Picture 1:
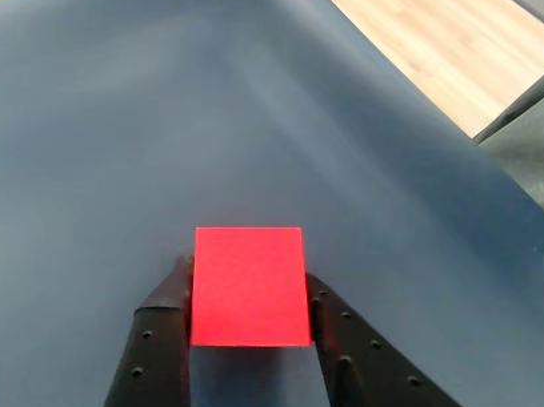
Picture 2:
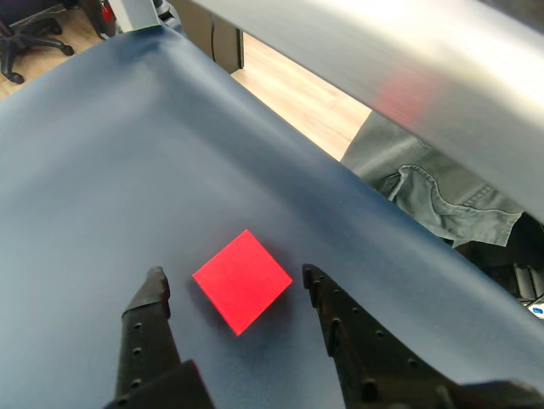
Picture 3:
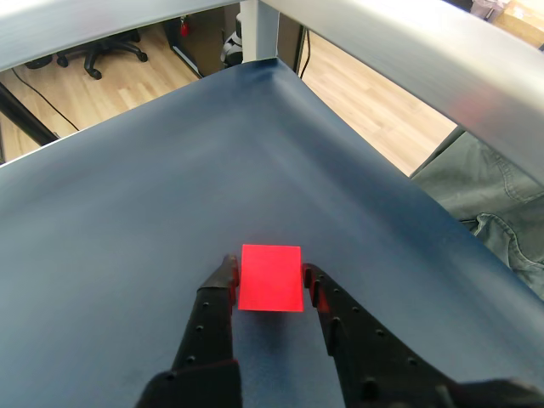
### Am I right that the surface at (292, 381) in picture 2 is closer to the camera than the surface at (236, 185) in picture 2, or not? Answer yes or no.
yes

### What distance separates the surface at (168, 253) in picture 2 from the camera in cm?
14.8 centimetres

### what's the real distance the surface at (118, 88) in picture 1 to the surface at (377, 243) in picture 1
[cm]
16.5 centimetres

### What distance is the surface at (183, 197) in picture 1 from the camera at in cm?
16.1 centimetres

